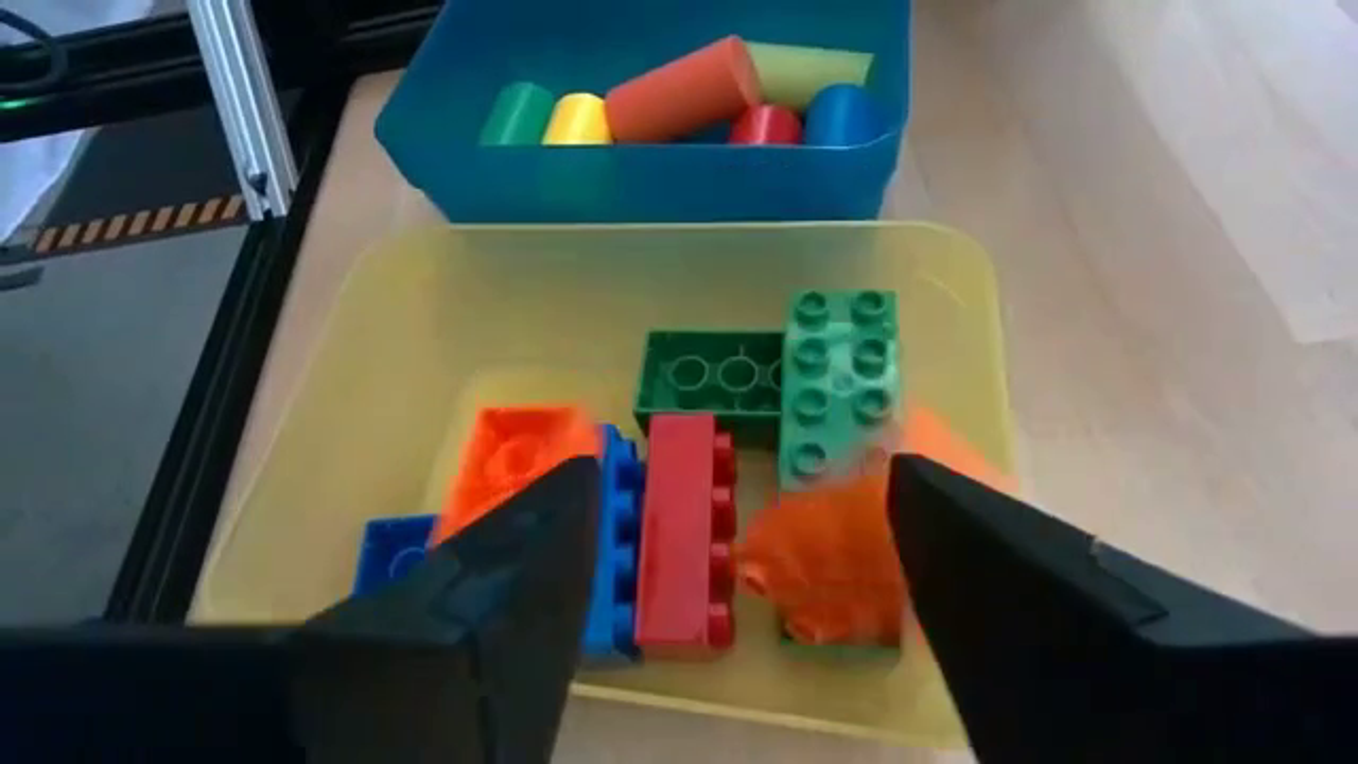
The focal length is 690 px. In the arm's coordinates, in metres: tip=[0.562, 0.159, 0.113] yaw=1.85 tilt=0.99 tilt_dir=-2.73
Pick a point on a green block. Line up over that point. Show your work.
Green block: at (837, 383)
Where the gripper would land: (791, 659)
Error right in the image: about 0.020 m
Error up in the image: about 0.059 m
Image right, in the arm's axes = (cos(yaw), sin(yaw)) = (cos(1.85), sin(1.85)) = (-0.276, 0.961)
Image up, in the arm's axes = (-sin(yaw), cos(yaw)) = (-0.961, -0.276)
Move = error right * image right + error up * image up = 0.020 * (-0.276, 0.961) + 0.059 * (-0.961, -0.276) = (-0.062, 0.003) m
New position = tip + move = (0.562, 0.159) + (-0.062, 0.003) = (0.500, 0.162) m
Length of the move = sqrt((-0.062)^2 + 0.003^2) = 0.062 m
Already lined up (within 0.02 m)? 0.062 >= 0.02, so no
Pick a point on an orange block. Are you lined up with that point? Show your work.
Orange block: at (837, 563)
Where the gripper would land: (791, 659)
Error right in the image: about 0.014 m
Error up in the image: about 0.013 m
Image right, in the arm's axes = (cos(yaw), sin(yaw)) = (cos(1.85), sin(1.85)) = (-0.276, 0.961)
Image up, in the arm's axes = (-sin(yaw), cos(yaw)) = (-0.961, -0.276)
Move = error right * image right + error up * image up = 0.014 * (-0.276, 0.961) + 0.013 * (-0.961, -0.276) = (-0.016, 0.010) m
New position = tip + move = (0.562, 0.159) + (-0.016, 0.010) = (0.546, 0.169) m
Length of the move = sqrt((-0.016)^2 + 0.010^2) = 0.019 m
Lined up (within 0.02 m)? 0.019 < 0.02, so yes
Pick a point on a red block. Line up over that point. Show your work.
Red block: at (680, 529)
Where the gripper would land: (791, 659)
Error right in the image: about -0.024 m
Error up in the image: about 0.025 m
Image right, in the arm's axes = (cos(yaw), sin(yaw)) = (cos(1.85), sin(1.85)) = (-0.276, 0.961)
Image up, in the arm's axes = (-sin(yaw), cos(yaw)) = (-0.961, -0.276)
Move = error right * image right + error up * image up = -0.024 * (-0.276, 0.961) + 0.025 * (-0.961, -0.276) = (-0.017, -0.030) m
New position = tip + move = (0.562, 0.159) + (-0.017, -0.030) = (0.545, 0.129) m
Length of the move = sqrt((-0.017)^2 + (-0.030)^2) = 0.034 m
Already lined up (within 0.02 m)? 0.034 >= 0.02, so no
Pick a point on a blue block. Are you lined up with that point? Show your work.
Blue block: at (616, 529)
Where the gripper would land: (791, 659)
Error right in the image: about -0.042 m
Error up in the image: about 0.027 m
Image right, in the arm's axes = (cos(yaw), sin(yaw)) = (cos(1.85), sin(1.85)) = (-0.276, 0.961)
Image up, in the arm's axes = (-sin(yaw), cos(yaw)) = (-0.961, -0.276)
Move = error right * image right + error up * image up = -0.042 * (-0.276, 0.961) + 0.027 * (-0.961, -0.276) = (-0.014, -0.048) m
New position = tip + move = (0.562, 0.159) + (-0.014, -0.048) = (0.548, 0.111) m
Length of the move = sqrt((-0.014)^2 + (-0.048)^2) = 0.050 m
Lined up (within 0.02 m)? 0.050 >= 0.02, so no
